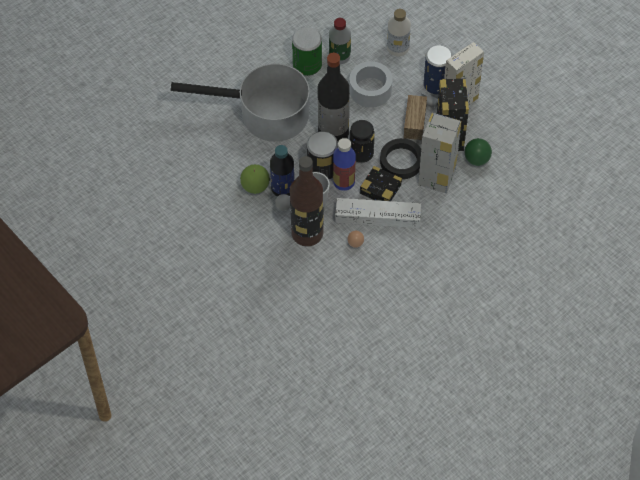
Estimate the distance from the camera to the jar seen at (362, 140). 3.94 m.
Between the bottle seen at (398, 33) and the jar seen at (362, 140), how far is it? 0.34 m.
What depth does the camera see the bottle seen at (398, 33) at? 4.11 m.
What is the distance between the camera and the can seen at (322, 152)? 3.91 m.
